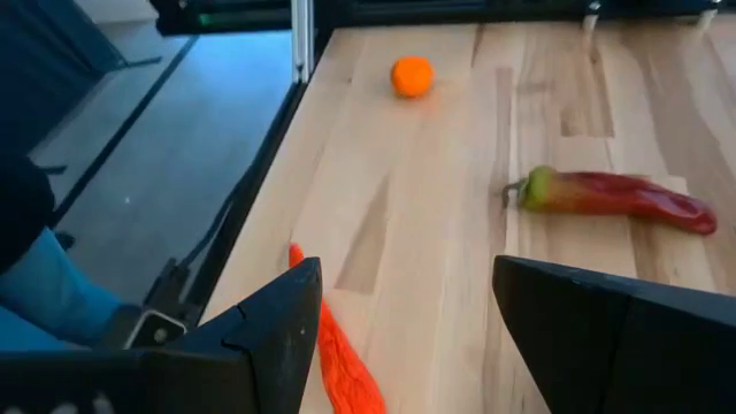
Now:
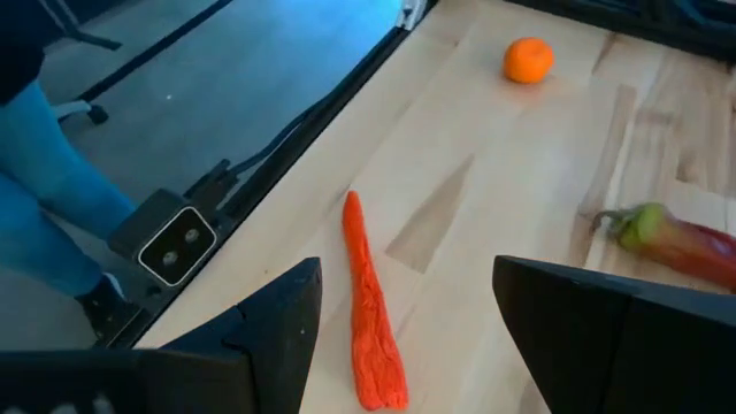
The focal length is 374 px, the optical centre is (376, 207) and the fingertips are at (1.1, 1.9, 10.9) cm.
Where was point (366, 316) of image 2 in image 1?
[329, 352]
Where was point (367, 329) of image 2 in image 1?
[332, 362]
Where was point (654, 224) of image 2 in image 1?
[544, 184]
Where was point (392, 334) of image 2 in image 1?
[359, 356]
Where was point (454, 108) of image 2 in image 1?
[362, 138]
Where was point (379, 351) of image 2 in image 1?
[346, 377]
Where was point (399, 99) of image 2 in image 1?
[314, 146]
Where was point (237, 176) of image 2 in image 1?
[188, 267]
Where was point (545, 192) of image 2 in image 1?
[458, 185]
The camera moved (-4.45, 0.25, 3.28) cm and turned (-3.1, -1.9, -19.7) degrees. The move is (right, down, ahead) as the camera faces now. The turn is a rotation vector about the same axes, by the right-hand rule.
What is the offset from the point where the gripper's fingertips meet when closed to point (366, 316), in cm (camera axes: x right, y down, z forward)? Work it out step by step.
Match in image 1: (329, 352)
Lens distortion: small
Corrected for the turn = (329, 352) rotated by (3.1, 1.9, 19.7) degrees = (300, 307)
Disparity in x = 300 − 366 = -66 px
Pixels from centre = 300 − 376 = -76 px
Depth = (focal length × move right − pixels from centre × move ahead) ÷ disparity = (374 × (-4.45) − (-76) × 3.28) ÷ (-66) = (-1664.3 − (-249.28)) ÷ (-66) = -1415.02 ÷ (-66) = 21.4 cm
Right of the camera = (x − centre x) × depth ÷ focal length = (366 − 376) × 21.4 ÷ 374 = -0.6 cm
Down from the camera = (y − centre y) × depth ÷ focal length = (316 − 207) × 21.4 ÷ 374 = 6.2 cm
From the fingertips = (right, down, depth) − fingertips = (-0.6, 6.2, 21.4) − (1.1, 1.9, 10.9) = (-1.7, 4.3, 10.5) cm
Would closing now pinch that exact spot? no
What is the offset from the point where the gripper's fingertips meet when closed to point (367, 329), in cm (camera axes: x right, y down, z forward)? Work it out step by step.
Match in image 1: (332, 362)
Lens distortion: small
Corrected for the turn = (332, 362) rotated by (3.1, 1.9, 19.7) degrees = (300, 317)
Disparity in x = 300 − 367 = -67 px
Pixels from centre = 300 − 376 = -76 px
Depth = (focal length × move right − pixels from centre × move ahead) ÷ disparity = (374 × (-4.45) − (-76) × 3.28) ÷ (-67) = (-1664.3 − (-249.28)) ÷ (-67) = -1415.02 ÷ (-67) = 21.1 cm
Right of the camera = (x − centre x) × depth ÷ focal length = (367 − 376) × 21.1 ÷ 374 = -0.5 cm
Down from the camera = (y − centre y) × depth ÷ focal length = (329 − 207) × 21.1 ÷ 374 = 6.9 cm
From the fingertips = (right, down, depth) − fingertips = (-0.5, 6.9, 21.1) − (1.1, 1.9, 10.9) = (-1.6, 5.0, 10.2) cm
Would closing now pinch that exact spot? no
